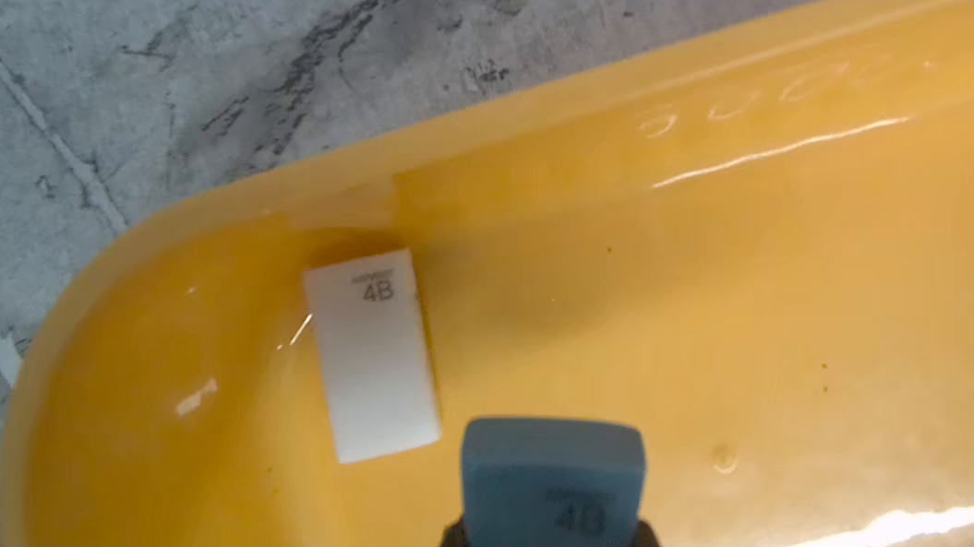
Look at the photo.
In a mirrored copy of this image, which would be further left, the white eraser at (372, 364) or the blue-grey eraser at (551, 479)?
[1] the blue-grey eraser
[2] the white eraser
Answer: 1
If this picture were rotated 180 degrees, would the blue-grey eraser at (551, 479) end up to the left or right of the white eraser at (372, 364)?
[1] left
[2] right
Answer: 1
